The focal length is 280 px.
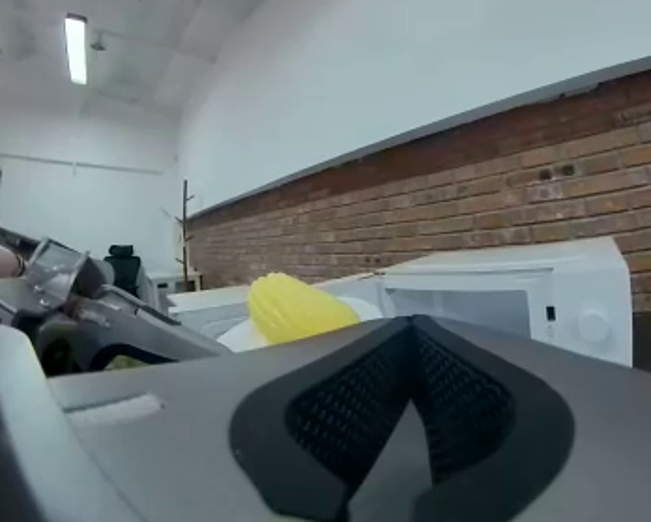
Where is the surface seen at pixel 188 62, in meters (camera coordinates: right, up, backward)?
(-1.698, 2.045, -2.703)

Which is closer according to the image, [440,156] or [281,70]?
[440,156]

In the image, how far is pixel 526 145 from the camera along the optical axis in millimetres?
647

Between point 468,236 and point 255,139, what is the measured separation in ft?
4.891

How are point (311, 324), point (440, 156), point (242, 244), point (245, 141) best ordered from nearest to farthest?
point (311, 324) < point (440, 156) < point (245, 141) < point (242, 244)

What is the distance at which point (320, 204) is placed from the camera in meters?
1.486

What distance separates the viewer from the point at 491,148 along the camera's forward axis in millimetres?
741

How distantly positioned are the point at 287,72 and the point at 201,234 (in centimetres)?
241.2

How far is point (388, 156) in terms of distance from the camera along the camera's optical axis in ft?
3.572

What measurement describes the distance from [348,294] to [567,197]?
0.661 meters

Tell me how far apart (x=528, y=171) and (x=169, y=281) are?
12.646 feet

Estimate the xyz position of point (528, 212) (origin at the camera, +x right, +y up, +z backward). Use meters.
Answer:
(0.595, 0.119, -0.689)

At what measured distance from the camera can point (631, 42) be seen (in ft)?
0.871

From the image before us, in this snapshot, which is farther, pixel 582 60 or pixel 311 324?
pixel 582 60

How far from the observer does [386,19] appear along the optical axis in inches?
33.12

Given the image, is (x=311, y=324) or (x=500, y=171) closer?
(x=311, y=324)

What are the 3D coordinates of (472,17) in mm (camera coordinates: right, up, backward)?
(414, 743, -575)

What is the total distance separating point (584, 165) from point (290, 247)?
5.077ft

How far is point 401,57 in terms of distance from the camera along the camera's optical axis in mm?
817

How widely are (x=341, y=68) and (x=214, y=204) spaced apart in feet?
5.840

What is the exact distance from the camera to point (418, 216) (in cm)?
101.8

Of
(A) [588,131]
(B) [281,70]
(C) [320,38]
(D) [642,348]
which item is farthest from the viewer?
(B) [281,70]

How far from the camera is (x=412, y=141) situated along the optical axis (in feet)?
3.220
